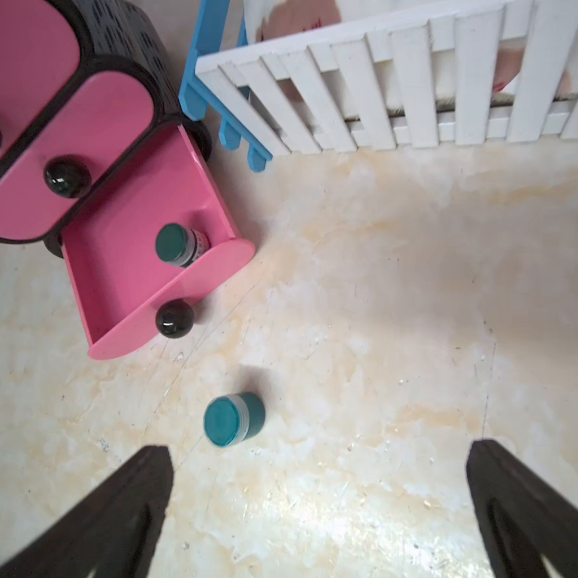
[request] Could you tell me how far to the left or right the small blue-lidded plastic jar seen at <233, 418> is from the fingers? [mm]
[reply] left 60
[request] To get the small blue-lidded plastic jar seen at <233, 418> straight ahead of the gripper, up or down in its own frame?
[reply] down
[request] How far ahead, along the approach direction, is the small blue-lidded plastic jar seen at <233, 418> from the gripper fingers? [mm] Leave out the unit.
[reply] 104
